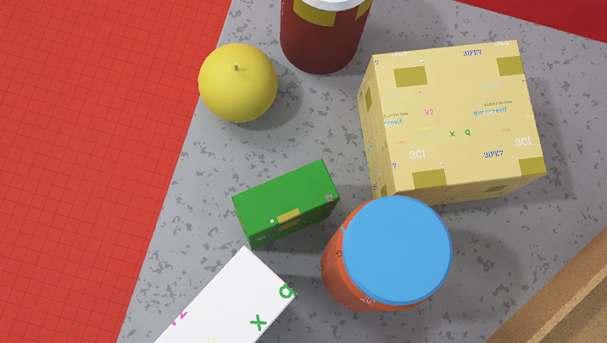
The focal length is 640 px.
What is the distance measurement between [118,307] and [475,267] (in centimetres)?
93.1

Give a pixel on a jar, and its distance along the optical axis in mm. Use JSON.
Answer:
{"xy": [387, 256], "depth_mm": 357}

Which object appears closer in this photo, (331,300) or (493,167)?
(493,167)

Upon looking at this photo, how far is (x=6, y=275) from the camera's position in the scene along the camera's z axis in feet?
4.152

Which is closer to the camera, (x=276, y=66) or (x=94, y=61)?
(x=276, y=66)

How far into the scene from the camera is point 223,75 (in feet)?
1.533

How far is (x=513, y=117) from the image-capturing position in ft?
1.441

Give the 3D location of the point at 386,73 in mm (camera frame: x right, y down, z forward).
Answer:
(58, -68, 441)

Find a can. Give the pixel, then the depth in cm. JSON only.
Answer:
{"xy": [325, 10], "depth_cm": 41.6}

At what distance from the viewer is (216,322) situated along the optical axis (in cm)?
30.1

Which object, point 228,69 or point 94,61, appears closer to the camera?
point 228,69

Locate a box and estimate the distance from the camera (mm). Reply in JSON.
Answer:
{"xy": [286, 204], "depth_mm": 417}

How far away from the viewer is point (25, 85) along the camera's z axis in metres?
1.354

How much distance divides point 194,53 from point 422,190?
3.436 feet

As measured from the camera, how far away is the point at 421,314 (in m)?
0.491

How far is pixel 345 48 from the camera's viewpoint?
485 mm

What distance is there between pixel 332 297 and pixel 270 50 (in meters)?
0.209

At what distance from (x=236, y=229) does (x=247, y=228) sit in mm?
88

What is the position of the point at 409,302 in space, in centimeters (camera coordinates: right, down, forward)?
(5.9, 7.3, 35.3)

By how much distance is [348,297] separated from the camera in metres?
0.404
